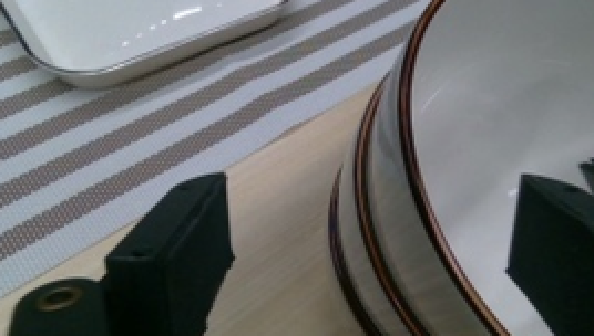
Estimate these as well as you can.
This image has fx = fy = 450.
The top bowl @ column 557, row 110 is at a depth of 15 cm.
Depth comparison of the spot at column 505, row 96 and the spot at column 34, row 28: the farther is the spot at column 34, row 28.
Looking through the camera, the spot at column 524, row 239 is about 9 cm away.
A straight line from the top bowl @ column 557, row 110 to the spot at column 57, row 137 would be 22 cm long.
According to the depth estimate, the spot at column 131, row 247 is 7 cm from the camera.
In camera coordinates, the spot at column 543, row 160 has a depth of 15 cm.
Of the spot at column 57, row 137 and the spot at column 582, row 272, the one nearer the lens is the spot at column 582, row 272.
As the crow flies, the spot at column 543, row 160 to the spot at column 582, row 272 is 9 cm.
